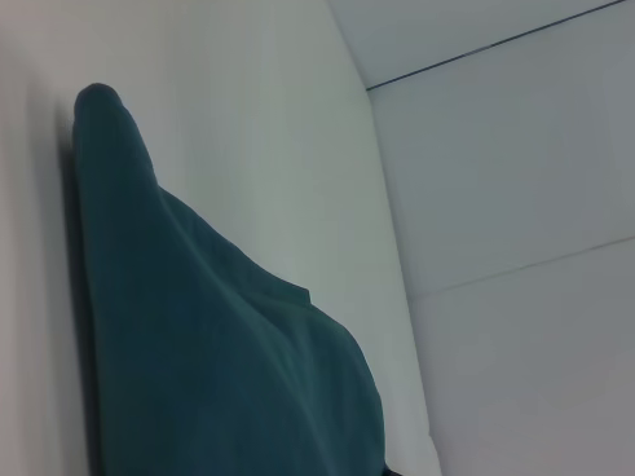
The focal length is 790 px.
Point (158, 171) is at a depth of 37.8 centimeters.
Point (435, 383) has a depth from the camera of 97.3 centimeters.
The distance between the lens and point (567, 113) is 107.4 centimeters.
